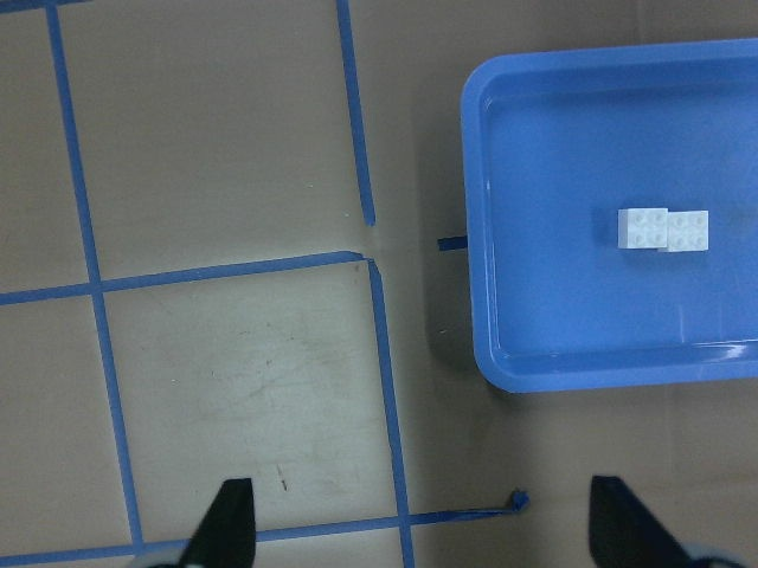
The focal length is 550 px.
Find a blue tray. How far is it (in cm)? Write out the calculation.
Pixel: (577, 136)
Endpoints: (608, 48), (626, 385)
Apparent size = sqrt((626 - 608)^2 + (385 - 48)^2) = 337 px
Physical size ≈ 26.6 cm
Depth = focal length * physical size / apparent size = 550 * 26.6 / 337 = 43.4 cm
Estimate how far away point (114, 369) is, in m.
0.482
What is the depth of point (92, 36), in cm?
45.7
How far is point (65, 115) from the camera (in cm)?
46.3
